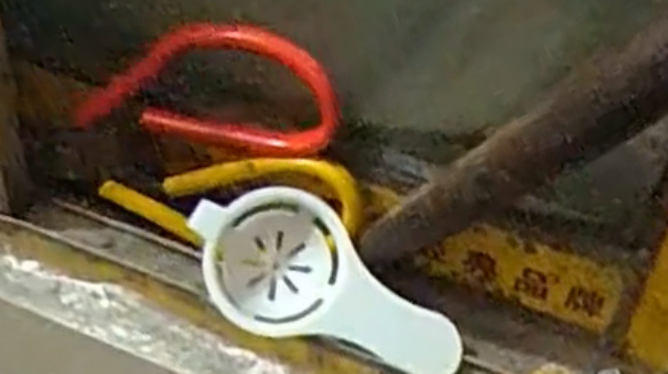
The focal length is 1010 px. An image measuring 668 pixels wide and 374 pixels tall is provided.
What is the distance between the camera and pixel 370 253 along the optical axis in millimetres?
421

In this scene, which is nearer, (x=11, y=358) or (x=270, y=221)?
(x=270, y=221)

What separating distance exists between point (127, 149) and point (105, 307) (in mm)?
73

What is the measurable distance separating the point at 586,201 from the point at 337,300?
0.358ft

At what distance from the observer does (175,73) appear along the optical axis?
0.393m

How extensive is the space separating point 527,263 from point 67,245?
7.77 inches

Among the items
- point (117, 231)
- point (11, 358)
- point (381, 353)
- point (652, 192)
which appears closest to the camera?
point (652, 192)

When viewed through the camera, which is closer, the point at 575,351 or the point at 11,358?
the point at 575,351

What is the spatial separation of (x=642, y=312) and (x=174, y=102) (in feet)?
0.663

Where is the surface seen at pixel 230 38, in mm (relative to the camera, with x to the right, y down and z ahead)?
(-39, -56, 381)

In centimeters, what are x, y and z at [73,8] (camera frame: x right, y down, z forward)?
(-9.9, -6.8, 38.6)

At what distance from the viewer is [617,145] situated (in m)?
0.334

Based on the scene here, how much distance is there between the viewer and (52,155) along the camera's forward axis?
0.431 meters

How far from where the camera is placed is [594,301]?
1.308 feet

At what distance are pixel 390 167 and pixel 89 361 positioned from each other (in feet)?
0.545

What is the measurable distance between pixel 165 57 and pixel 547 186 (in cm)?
15.4

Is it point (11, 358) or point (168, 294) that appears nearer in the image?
point (168, 294)

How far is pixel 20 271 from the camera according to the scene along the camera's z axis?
1.494 ft

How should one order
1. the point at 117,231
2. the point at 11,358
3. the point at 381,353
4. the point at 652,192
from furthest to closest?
1. the point at 11,358
2. the point at 117,231
3. the point at 381,353
4. the point at 652,192

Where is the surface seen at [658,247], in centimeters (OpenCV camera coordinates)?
(11.8, 2.2, 36.4)

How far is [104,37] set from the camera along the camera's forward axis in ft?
1.304

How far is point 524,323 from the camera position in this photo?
42.4 cm

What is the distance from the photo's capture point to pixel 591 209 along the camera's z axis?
36.4 cm
